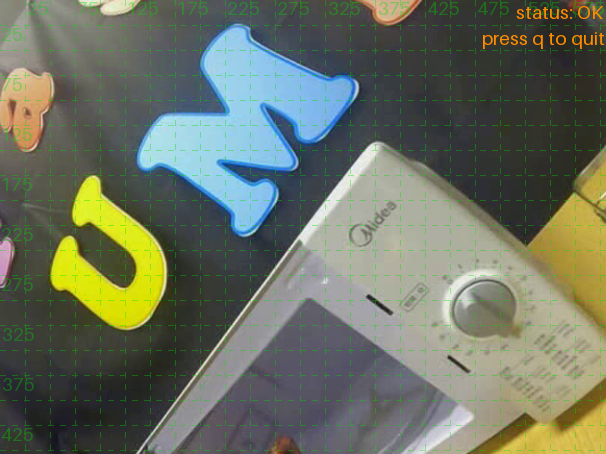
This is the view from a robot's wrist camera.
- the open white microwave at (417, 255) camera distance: 23 cm
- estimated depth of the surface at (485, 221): 23 cm
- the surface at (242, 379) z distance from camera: 28 cm
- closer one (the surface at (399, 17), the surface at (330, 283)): The surface at (330, 283)
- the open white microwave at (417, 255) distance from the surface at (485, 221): 5 cm
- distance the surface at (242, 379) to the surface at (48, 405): 101 cm
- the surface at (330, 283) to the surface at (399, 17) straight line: 59 cm
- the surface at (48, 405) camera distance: 94 cm
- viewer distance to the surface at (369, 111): 65 cm
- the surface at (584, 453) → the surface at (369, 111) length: 59 cm
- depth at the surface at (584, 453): 20 cm
